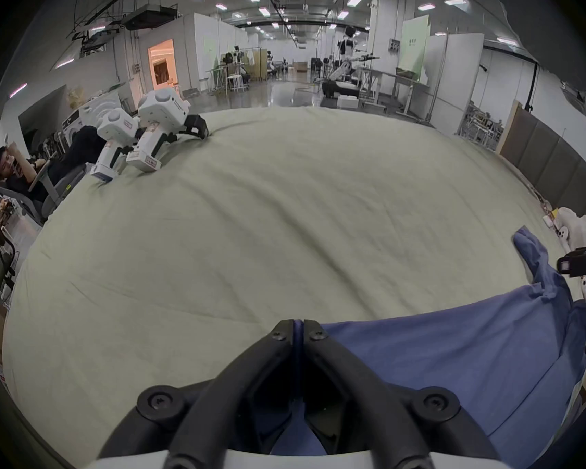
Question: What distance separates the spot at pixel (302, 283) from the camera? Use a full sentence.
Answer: From where the picture was taken, the spot at pixel (302, 283) is about 20.4 centimeters away.

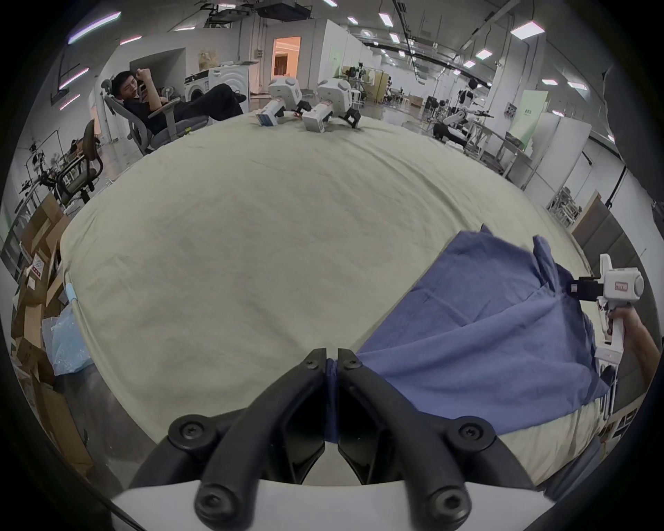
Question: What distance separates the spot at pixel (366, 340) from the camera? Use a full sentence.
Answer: From where the picture was taken, the spot at pixel (366, 340) is about 16.0 centimeters away.

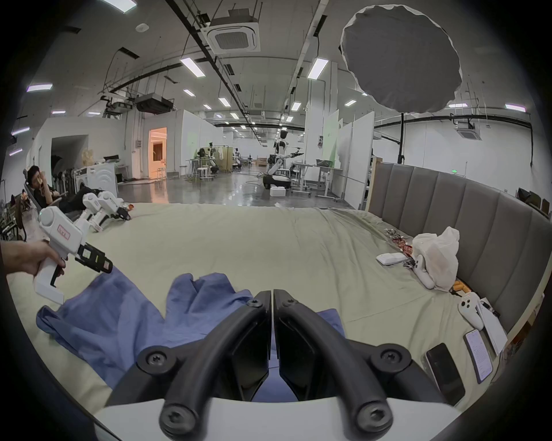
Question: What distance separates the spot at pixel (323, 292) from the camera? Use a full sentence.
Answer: From where the picture was taken, the spot at pixel (323, 292) is about 34.5 centimeters away.

